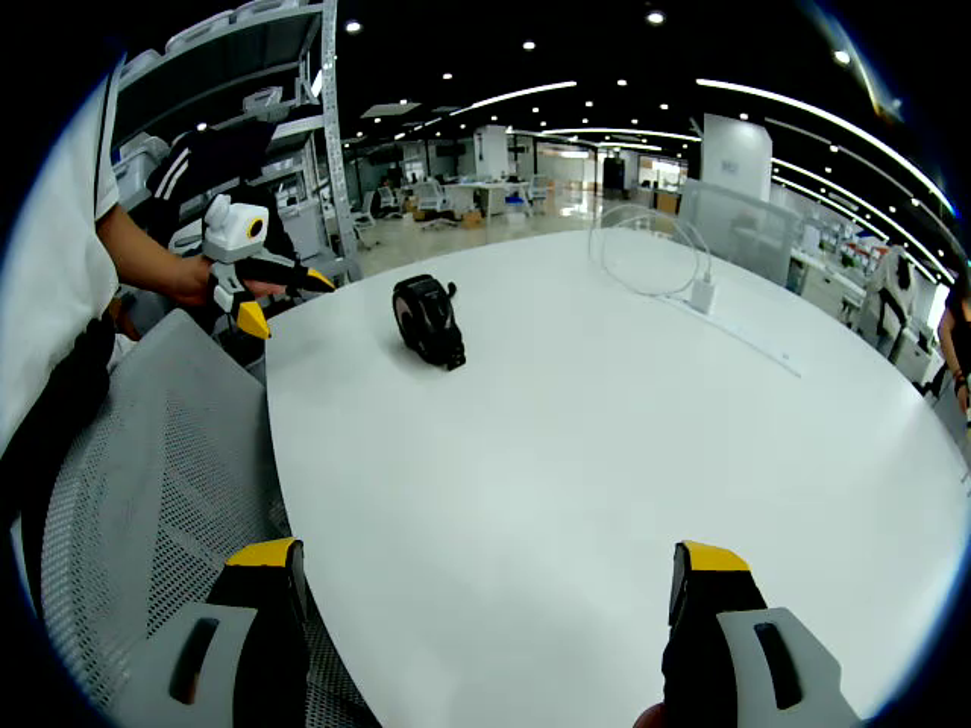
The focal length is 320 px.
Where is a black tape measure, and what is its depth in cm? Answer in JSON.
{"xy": [419, 299], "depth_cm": 31.0}
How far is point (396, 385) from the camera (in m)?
0.319
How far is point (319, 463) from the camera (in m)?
0.241
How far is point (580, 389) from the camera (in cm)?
29.8
